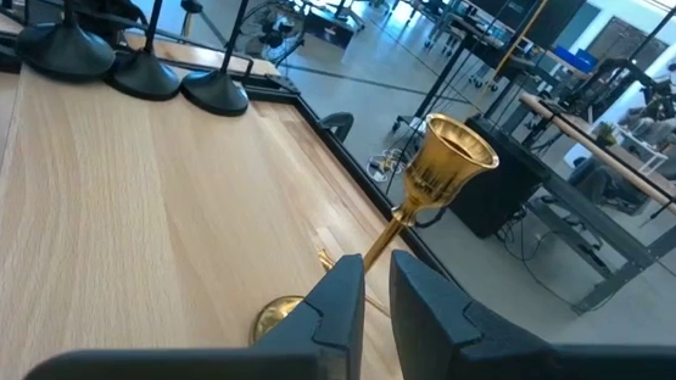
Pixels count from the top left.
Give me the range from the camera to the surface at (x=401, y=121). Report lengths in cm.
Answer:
338.1 cm
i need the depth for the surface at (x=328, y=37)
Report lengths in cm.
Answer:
457.0 cm
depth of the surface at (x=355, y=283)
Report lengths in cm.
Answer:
8.0 cm
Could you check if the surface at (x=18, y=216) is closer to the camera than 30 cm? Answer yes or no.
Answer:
yes
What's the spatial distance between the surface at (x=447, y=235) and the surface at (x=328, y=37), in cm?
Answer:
301.4 cm
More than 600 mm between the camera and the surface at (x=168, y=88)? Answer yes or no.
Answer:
no
